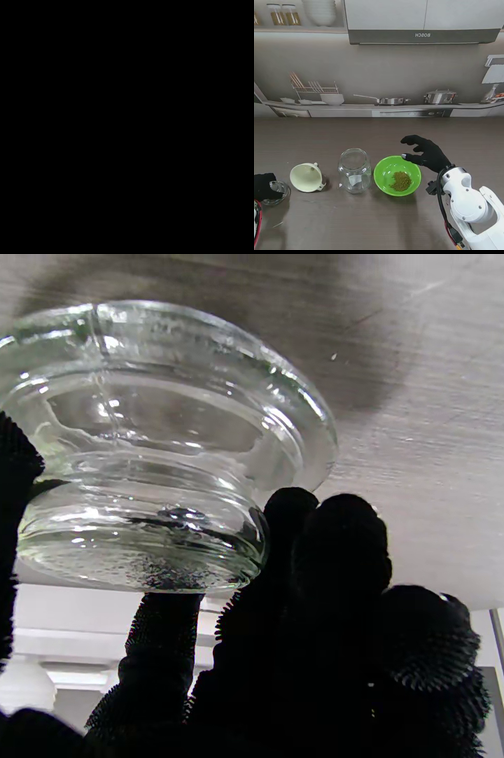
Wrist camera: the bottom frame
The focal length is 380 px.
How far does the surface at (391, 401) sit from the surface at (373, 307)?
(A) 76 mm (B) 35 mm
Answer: B
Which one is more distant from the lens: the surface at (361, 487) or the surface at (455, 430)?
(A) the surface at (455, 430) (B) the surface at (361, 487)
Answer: B
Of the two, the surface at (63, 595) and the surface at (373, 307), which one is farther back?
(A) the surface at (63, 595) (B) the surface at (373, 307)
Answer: A
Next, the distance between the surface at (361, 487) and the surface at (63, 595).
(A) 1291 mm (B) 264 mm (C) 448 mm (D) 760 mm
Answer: C
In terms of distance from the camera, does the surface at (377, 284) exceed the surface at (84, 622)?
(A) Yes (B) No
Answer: B
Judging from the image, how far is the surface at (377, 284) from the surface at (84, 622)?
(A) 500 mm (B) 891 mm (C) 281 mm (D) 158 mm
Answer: A
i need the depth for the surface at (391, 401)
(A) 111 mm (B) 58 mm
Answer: A
